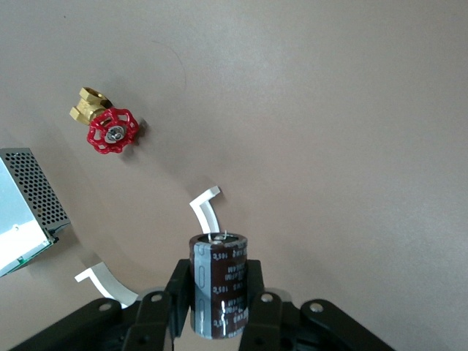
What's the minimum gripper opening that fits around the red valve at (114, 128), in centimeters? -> 4.7 cm
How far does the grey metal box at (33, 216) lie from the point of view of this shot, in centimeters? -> 30.9 cm
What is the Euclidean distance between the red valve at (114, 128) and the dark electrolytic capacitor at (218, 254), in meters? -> 0.201 m
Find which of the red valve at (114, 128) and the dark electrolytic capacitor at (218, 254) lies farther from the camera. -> the red valve
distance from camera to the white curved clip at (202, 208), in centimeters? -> 27.5 cm
